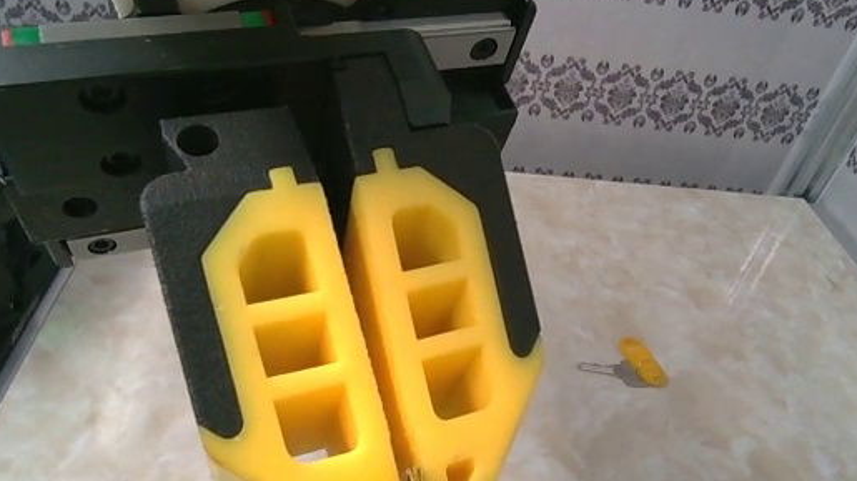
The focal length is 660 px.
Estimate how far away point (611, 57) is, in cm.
67.6
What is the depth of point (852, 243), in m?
0.682
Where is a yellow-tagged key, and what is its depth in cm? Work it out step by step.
Position in the image: (633, 350)
Endpoints: (626, 338), (659, 386)
Span in pixels = √((659 - 626)² + (386 - 338)²) = 58 px
Actual span ≈ 4.5 cm
Distance from the camera = focal length × actual span / span in pixels = 660 × 4.5 / 58 = 51.2 cm
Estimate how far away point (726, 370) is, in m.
0.506
